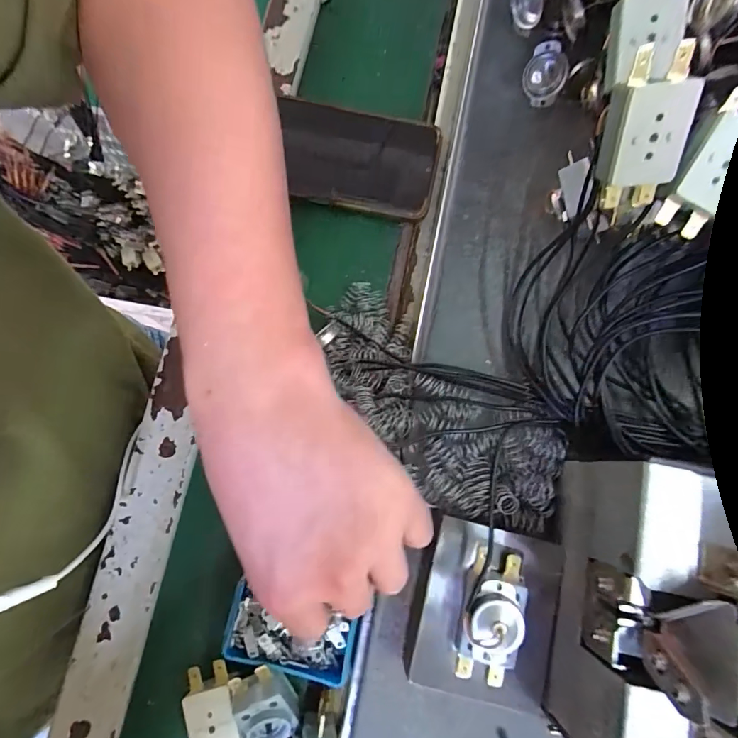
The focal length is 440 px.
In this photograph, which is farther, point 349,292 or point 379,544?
point 349,292

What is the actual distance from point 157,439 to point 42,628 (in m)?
0.12

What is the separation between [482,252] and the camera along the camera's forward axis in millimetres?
285

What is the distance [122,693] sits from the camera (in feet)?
0.85

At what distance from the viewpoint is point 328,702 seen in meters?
0.26

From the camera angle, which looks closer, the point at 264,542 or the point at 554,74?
the point at 264,542

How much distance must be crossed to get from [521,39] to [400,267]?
0.18m

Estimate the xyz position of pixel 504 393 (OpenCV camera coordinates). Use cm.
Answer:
(8.0, 1.4, 25.8)

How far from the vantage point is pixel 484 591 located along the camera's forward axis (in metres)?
0.21

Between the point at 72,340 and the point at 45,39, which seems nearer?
the point at 45,39

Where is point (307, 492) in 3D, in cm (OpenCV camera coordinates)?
(-2.4, 4.8, 16.9)

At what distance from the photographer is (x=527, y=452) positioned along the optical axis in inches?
9.91

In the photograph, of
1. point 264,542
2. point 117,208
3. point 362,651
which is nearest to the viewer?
point 264,542

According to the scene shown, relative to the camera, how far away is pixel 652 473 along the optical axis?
0.18 metres

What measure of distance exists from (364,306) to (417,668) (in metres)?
0.21

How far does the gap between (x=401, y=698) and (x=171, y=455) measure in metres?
0.20

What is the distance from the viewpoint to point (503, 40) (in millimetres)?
316

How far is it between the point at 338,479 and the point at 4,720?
0.897 feet

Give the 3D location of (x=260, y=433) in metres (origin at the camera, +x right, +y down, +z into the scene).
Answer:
(-0.041, 0.024, 0.164)

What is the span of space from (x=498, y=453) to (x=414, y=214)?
0.18 meters

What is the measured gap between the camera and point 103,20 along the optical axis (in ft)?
0.53

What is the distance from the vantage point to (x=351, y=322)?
0.928 feet

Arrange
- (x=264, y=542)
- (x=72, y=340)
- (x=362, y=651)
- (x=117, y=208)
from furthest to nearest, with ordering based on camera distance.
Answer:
1. (x=117, y=208)
2. (x=72, y=340)
3. (x=362, y=651)
4. (x=264, y=542)
